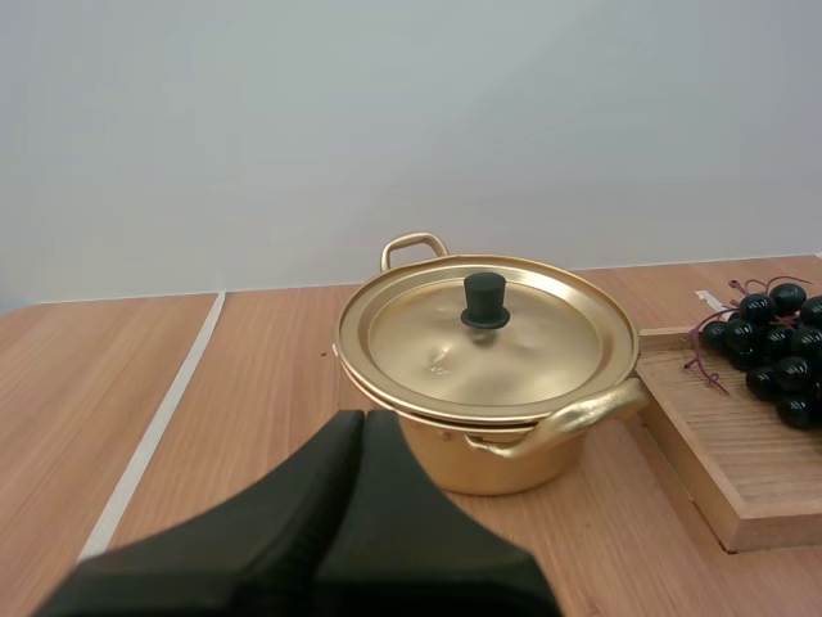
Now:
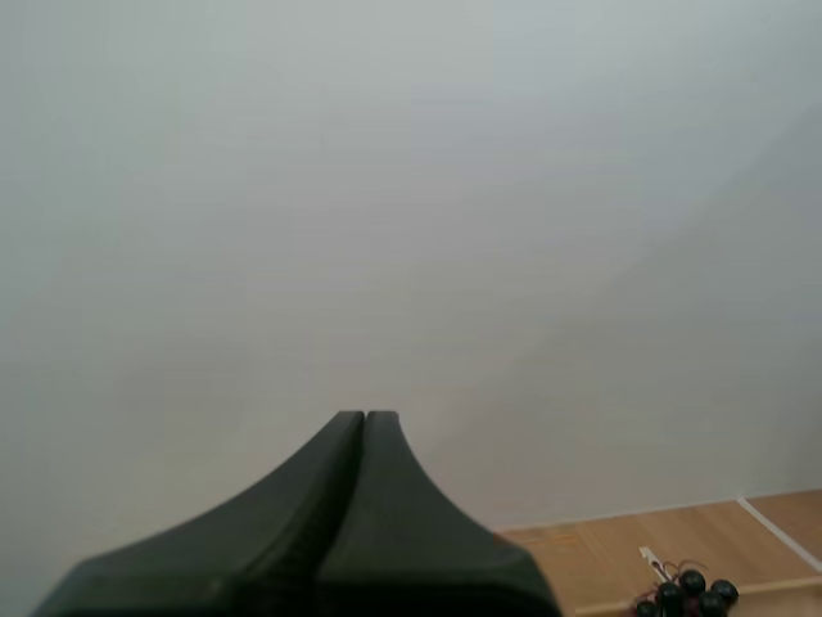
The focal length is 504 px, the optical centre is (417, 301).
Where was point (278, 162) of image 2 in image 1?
out of view
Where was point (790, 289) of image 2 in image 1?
out of view
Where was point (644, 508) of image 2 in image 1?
[699, 257]
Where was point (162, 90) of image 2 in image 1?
out of view
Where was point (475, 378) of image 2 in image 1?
[509, 48]
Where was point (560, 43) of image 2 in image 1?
out of view
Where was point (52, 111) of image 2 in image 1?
out of view
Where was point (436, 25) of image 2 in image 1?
out of view
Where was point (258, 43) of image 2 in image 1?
out of view
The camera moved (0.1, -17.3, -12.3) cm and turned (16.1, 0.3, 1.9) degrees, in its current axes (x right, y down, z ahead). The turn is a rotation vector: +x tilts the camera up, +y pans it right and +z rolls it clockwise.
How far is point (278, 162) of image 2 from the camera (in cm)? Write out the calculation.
Match in image 1: out of view, so can't triangulate
Depth ≈ 48.4 cm
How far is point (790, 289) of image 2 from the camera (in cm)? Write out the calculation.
Match in image 1: out of view, so can't triangulate
Depth ≈ 57.9 cm
